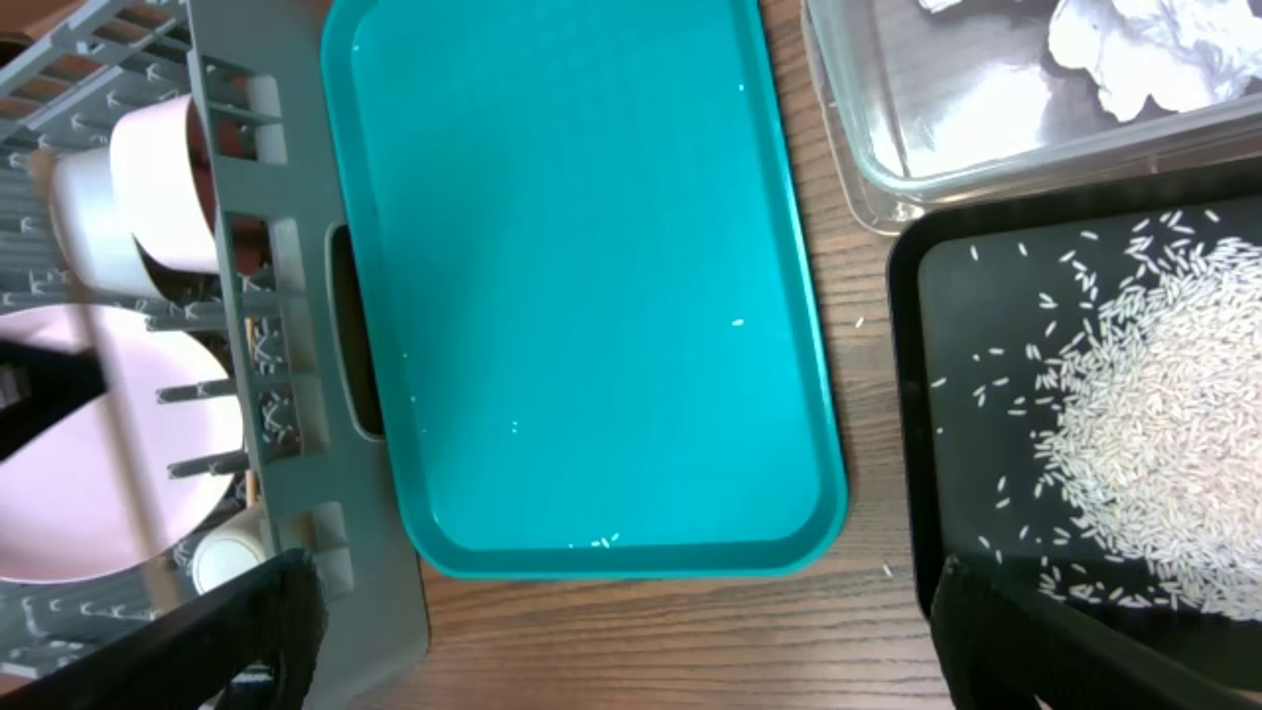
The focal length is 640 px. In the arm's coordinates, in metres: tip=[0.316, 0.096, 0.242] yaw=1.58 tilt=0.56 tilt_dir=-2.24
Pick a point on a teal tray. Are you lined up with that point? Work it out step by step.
Teal tray: at (602, 363)
Going straight down, the gripper lands at: (846, 385)
Error right in the picture ≈ -0.136 m
Error up in the picture ≈ 0.003 m
Picture right, in the arm's axes = (cos(yaw), sin(yaw)) = (cos(1.58), sin(1.58)) = (-0.009, 1.000)
Picture up, in the arm's axes = (-sin(yaw), cos(yaw)) = (-1.000, -0.009)
Move = error right · picture right + error up · picture up = -0.136 · (-0.009, 1.000) + 0.003 · (-1.000, -0.009) = (-0.002, -0.136) m
New position = tip + move = (0.316, 0.096) + (-0.002, -0.136) = (0.314, -0.040) m
Distance to move = √((-0.002)² + (-0.136)²) = 0.136 m
Lined up (within 0.02 m)? 0.136 ≥ 0.02, so no
